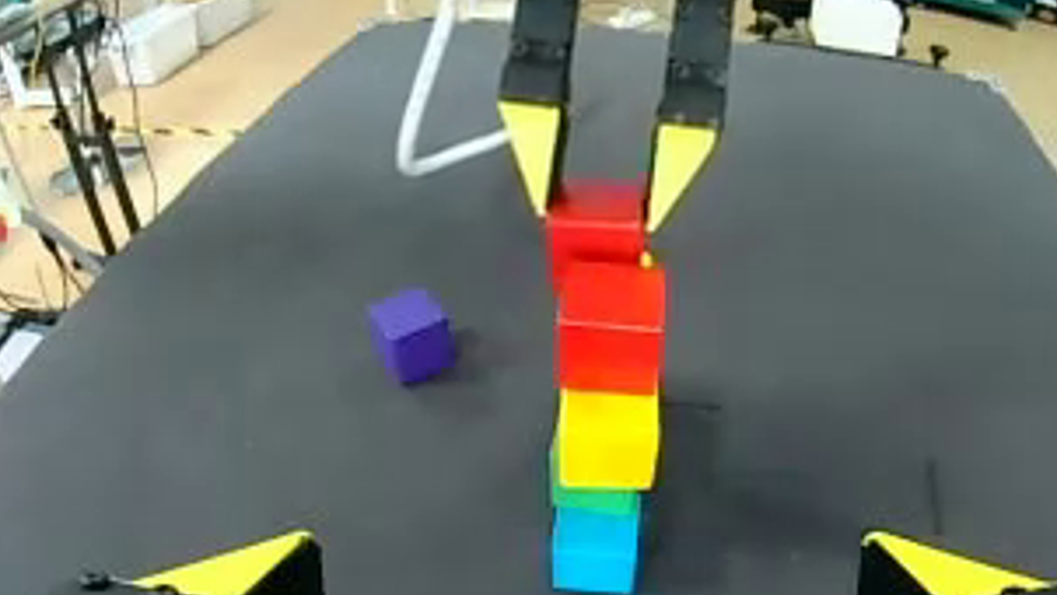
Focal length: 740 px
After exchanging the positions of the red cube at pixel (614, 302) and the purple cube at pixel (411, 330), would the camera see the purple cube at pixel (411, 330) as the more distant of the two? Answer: no
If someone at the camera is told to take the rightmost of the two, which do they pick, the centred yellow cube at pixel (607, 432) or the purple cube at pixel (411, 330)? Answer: the centred yellow cube
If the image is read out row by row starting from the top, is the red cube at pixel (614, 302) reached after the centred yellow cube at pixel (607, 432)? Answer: no
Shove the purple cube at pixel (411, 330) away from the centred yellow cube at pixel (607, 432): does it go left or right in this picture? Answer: left
